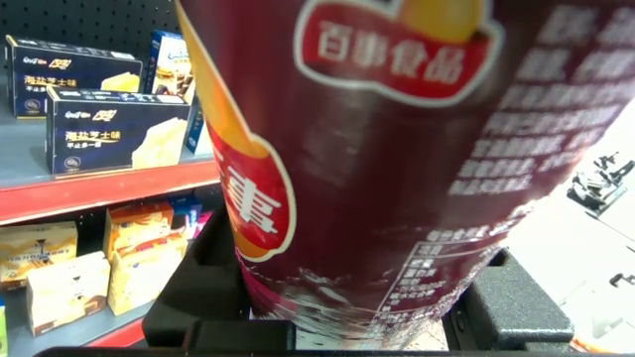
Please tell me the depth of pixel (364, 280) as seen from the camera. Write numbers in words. six centimetres
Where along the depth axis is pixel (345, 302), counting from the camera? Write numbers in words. seven centimetres
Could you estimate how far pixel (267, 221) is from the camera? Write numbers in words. six centimetres
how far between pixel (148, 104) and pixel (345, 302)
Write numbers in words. forty-three centimetres
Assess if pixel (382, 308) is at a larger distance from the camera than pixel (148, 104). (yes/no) no
